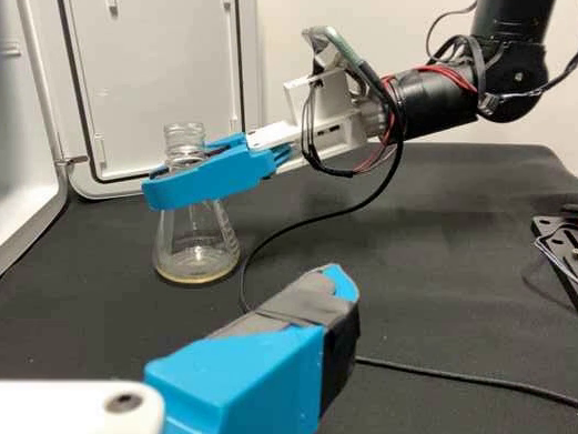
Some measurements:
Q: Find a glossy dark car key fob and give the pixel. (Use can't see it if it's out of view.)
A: can't see it
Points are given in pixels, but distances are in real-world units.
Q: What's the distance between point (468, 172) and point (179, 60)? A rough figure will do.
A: Roughly 41 cm in a straight line.
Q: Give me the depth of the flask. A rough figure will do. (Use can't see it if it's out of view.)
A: It's 40 cm away.
